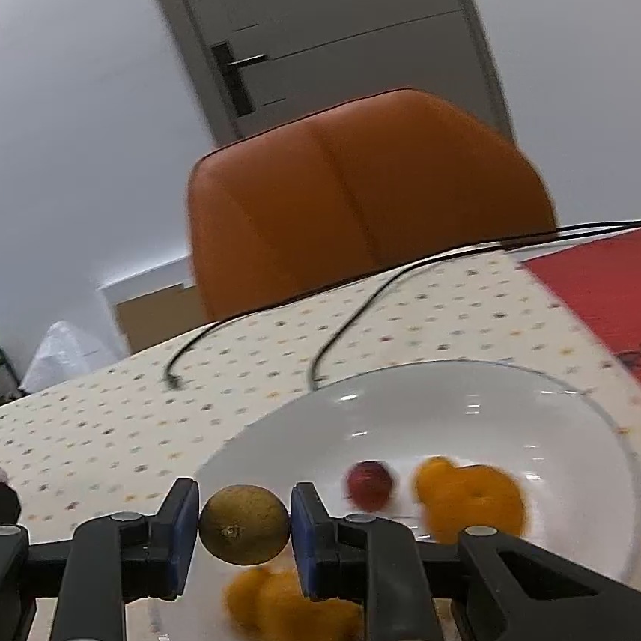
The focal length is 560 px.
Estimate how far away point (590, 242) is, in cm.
42.2
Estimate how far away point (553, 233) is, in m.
0.463
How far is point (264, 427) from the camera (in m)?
0.294
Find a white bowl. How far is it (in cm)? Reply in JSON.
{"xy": [517, 420], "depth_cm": 24.3}
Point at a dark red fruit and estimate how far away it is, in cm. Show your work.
Pixel: (367, 484)
Endpoints: (345, 486), (393, 486)
Apparent size = 393 − 345 = 48 px
True size ≈ 2.2 cm
Depth = focal length × true size / apparent size = 560 × 2.2 / 48 = 25.7 cm
